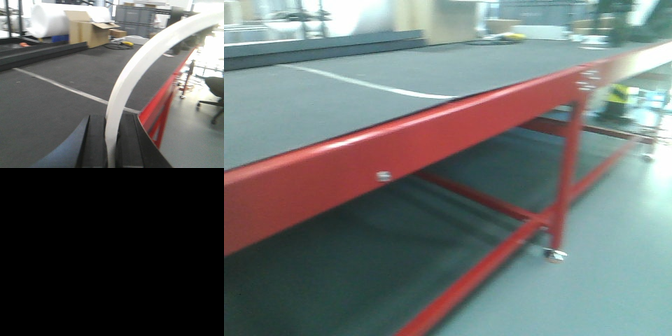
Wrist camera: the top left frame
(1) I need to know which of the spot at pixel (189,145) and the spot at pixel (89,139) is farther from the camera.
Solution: The spot at pixel (189,145) lies farther out.
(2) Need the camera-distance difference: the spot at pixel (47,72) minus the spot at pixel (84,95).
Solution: Something like 20.9 cm.
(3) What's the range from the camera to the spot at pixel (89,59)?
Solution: That's 133.2 cm.
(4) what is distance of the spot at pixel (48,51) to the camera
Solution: Roughly 130.0 cm from the viewpoint.
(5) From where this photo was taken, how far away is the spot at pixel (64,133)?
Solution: Roughly 59.3 cm from the viewpoint.
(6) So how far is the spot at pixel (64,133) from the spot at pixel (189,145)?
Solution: Around 223.6 cm, point to point.
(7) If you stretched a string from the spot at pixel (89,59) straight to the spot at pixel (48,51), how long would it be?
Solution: About 31.5 cm apart.
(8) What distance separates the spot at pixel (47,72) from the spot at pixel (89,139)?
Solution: Looks like 101.1 cm.
